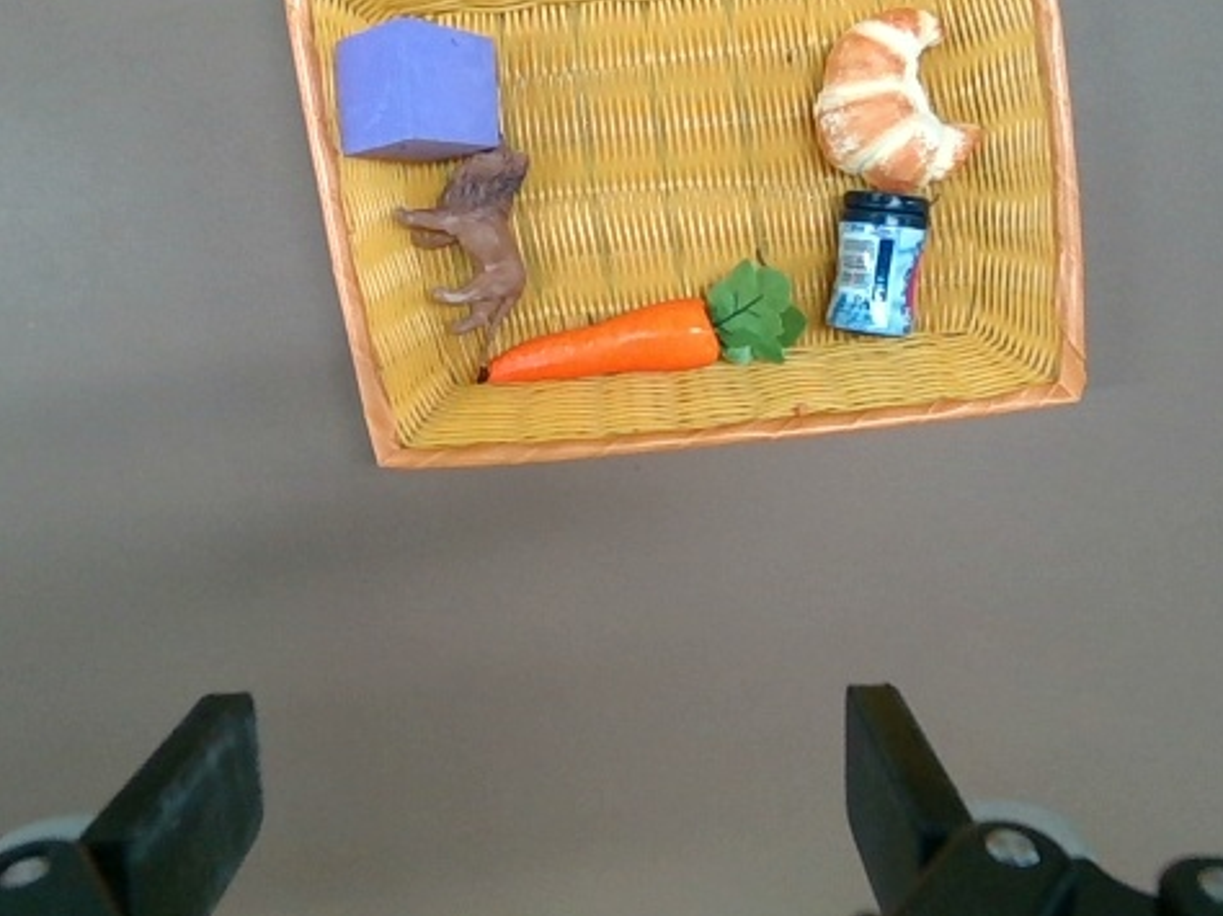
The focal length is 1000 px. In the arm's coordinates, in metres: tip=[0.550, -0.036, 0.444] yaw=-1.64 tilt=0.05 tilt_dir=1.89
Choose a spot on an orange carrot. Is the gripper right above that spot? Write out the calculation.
Orange carrot: at (672, 334)
Spot straight below the gripper: (629, 345)
Error right in the picture ~ 0.025 m
Error up in the picture ~ 0.008 m
Picture right, in the arm's axes = (cos(yaw), sin(yaw)) = (cos(-1.64), sin(-1.64)) = (-0.069, -0.998)
Picture up, in the arm's axes = (-sin(yaw), cos(yaw)) = (0.998, -0.069)
Move = error right * picture right + error up * picture up = 0.025 * (-0.069, -0.998) + 0.008 * (0.998, -0.069) = (0.006, -0.026) m
Goal = tip + move = (0.550, -0.036) + (0.006, -0.026) = (0.556, -0.062) m
Distance to move = sqrt(0.006**2 + (-0.026)**2) = 0.027 m
Lined up (within 0.02 m)? 0.027 >= 0.02, so no
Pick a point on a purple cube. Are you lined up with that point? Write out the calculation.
Purple cube: at (414, 78)
Spot straight below the gripper: (629, 345)
Error right in the picture ~ -0.103 m
Error up in the picture ~ 0.145 m
Picture right, in the arm's axes = (cos(yaw), sin(yaw)) = (cos(-1.64), sin(-1.64)) = (-0.069, -0.998)
Picture up, in the arm's axes = (-sin(yaw), cos(yaw)) = (0.998, -0.069)
Move = error right * picture right + error up * picture up = -0.103 * (-0.069, -0.998) + 0.145 * (0.998, -0.069) = (0.152, 0.093) m
Goal = tip + move = (0.550, -0.036) + (0.152, 0.093) = (0.702, 0.057) m
Distance to move = sqrt(0.152**2 + 0.093**2) = 0.178 m
Lined up (within 0.02 m)? 0.178 >= 0.02, so no
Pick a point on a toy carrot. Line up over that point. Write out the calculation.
Toy carrot: at (752, 321)
Spot straight below the gripper: (629, 345)
Error right in the picture ~ 0.069 m
Error up in the picture ~ 0.015 m
Picture right, in the arm's axes = (cos(yaw), sin(yaw)) = (cos(-1.64), sin(-1.64)) = (-0.069, -0.998)
Picture up, in the arm's axes = (-sin(yaw), cos(yaw)) = (0.998, -0.069)
Move = error right * picture right + error up * picture up = 0.069 * (-0.069, -0.998) + 0.015 * (0.998, -0.069) = (0.010, -0.070) m
Goal = tip + move = (0.550, -0.036) + (0.010, -0.070) = (0.560, -0.106) m
Distance to move = sqrt(0.010**2 + (-0.070)**2) = 0.071 m
Already lined up (within 0.02 m)? 0.071 >= 0.02, so no
